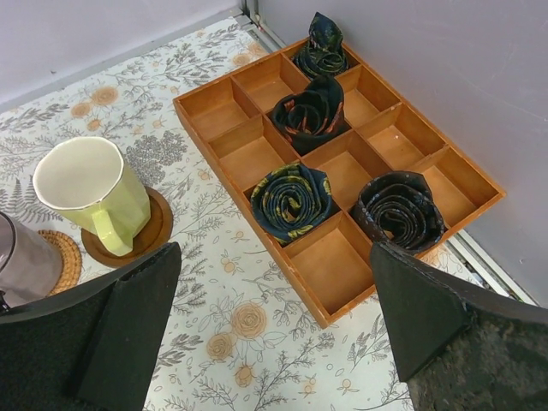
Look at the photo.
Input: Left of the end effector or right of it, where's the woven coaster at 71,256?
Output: left
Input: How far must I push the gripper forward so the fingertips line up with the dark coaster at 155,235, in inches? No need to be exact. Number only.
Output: 6
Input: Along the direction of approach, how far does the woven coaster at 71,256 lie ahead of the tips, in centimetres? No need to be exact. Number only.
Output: 13
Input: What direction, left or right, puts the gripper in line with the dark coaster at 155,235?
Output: left
